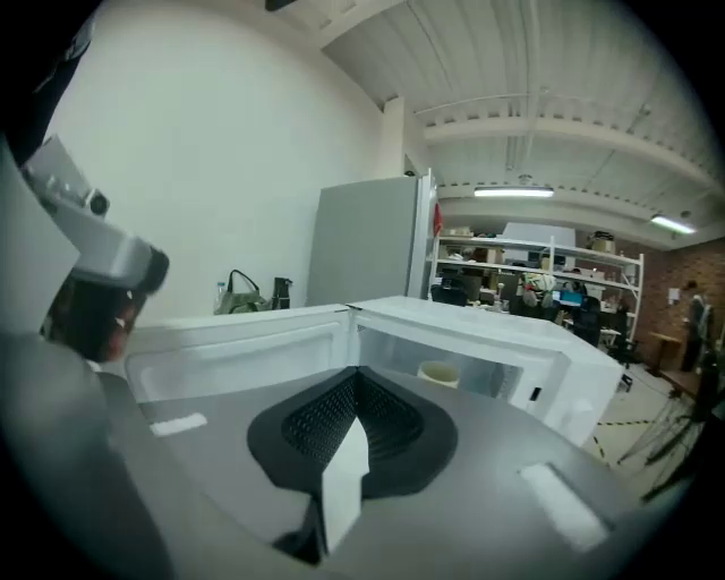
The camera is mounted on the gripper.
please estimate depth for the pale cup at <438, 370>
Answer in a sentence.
The camera sees the pale cup at <438, 370> at a depth of 347 millimeters.
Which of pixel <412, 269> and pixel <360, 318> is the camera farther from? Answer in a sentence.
Of pixel <412, 269> and pixel <360, 318>, the one farther from the camera is pixel <412, 269>.
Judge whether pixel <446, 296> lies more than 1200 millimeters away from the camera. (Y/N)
Y
